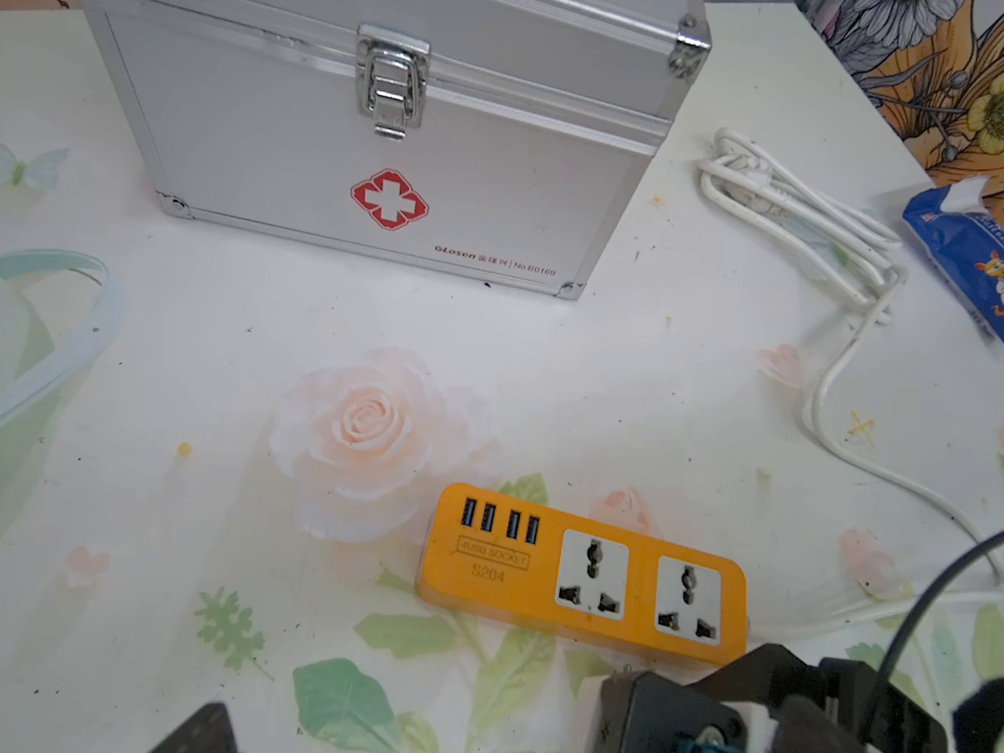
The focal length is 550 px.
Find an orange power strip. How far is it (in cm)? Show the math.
Pixel: (531, 565)
Edge pixels: (428, 538), (745, 618)
Size in pixels = √((745 − 428)² + (618 − 538)²) = 327 px
Actual size ≈ 15.9 cm
Depth = focal length × actual size / size in pixels = 550 × 15.9 / 327 = 26.7 cm
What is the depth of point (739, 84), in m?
0.52
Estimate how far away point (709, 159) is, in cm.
46.6
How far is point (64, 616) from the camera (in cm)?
23.3
